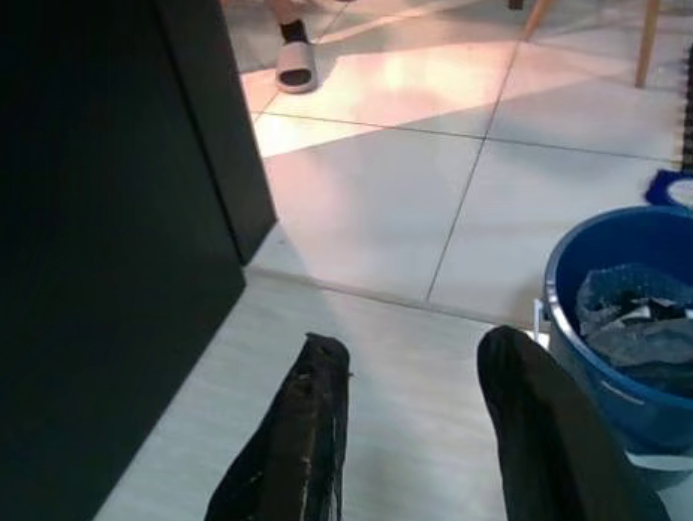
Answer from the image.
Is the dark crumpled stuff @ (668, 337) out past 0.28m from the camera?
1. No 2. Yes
2
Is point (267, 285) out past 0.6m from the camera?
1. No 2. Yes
2
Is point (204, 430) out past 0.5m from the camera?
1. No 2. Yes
2
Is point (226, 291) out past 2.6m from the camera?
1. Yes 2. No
2
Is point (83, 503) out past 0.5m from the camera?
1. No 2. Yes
2
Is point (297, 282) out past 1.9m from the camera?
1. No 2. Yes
1
